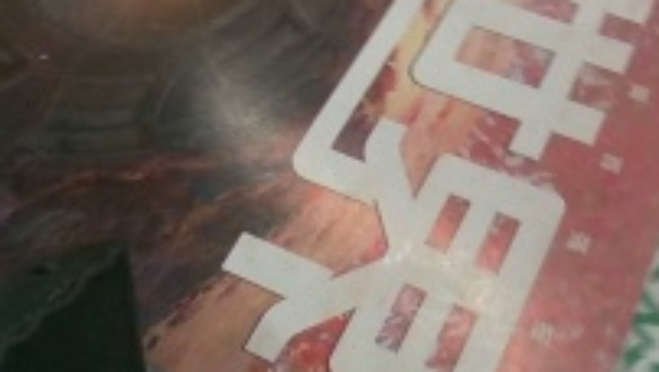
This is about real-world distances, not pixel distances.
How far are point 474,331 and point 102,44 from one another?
7.4 centimetres

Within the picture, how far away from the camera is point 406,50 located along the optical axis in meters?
0.11

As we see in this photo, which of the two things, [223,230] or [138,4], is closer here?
[223,230]

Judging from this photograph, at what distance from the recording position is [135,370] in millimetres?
85

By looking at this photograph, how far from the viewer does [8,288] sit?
0.258 ft

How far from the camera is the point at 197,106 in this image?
108mm

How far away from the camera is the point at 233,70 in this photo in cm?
11.0

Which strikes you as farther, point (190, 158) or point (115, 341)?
point (190, 158)

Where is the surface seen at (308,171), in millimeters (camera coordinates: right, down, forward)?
(-3, -2, 100)

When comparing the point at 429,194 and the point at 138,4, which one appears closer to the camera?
the point at 429,194

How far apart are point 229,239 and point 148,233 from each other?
11 mm

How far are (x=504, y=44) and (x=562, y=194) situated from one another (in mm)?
27

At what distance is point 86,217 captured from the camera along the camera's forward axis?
0.10 meters

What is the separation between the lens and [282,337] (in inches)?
3.51

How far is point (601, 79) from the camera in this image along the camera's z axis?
0.10 m

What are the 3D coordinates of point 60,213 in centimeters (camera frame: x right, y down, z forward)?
(-3.7, 0.4, 10.3)

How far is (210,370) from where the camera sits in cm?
8.9

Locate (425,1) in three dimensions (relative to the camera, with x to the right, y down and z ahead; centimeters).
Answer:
(1.6, -2.9, 11.3)

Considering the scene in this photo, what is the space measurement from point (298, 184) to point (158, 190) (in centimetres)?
2.0
